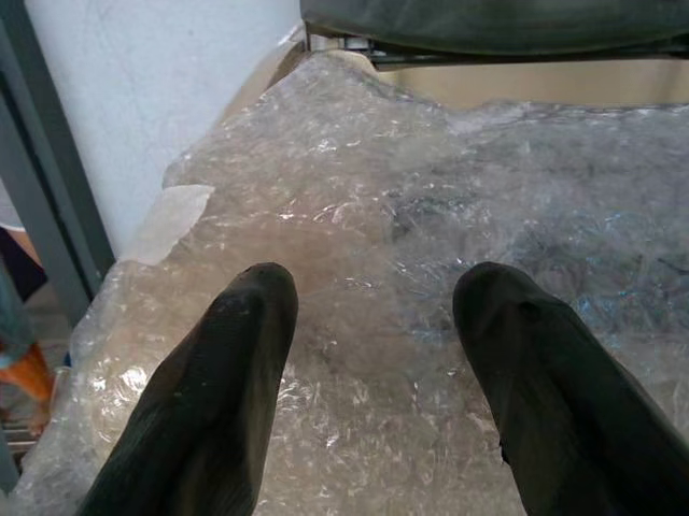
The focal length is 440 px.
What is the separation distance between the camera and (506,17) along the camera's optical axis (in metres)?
0.402

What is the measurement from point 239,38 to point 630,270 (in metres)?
0.599

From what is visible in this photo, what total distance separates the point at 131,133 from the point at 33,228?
20.4 centimetres

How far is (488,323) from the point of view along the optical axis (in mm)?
91

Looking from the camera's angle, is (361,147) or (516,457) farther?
(361,147)

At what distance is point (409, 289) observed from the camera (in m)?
0.118

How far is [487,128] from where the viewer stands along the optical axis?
0.153 metres

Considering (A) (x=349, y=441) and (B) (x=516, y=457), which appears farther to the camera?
(A) (x=349, y=441)

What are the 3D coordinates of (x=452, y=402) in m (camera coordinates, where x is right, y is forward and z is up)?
(0.026, 0.110, -0.038)

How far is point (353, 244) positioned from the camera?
128 mm

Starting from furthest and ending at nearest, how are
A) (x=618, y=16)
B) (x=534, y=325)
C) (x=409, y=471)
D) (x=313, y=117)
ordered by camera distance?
(x=618, y=16) > (x=313, y=117) > (x=409, y=471) > (x=534, y=325)

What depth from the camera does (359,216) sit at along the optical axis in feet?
0.436

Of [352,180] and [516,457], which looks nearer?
[516,457]

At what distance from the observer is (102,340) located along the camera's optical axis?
0.458 feet

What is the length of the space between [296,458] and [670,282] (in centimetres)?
10.8

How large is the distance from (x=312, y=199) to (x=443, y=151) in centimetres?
4.6

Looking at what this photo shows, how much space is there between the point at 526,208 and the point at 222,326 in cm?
9.1

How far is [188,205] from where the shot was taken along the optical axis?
155 millimetres

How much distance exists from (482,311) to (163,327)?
93 millimetres

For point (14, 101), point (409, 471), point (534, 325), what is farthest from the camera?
point (14, 101)

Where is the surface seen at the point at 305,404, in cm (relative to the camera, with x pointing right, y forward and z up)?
(-1.2, 11.8, -4.1)

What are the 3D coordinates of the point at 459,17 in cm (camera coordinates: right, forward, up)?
(10.1, 40.1, 21.7)

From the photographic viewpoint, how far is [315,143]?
0.520 ft
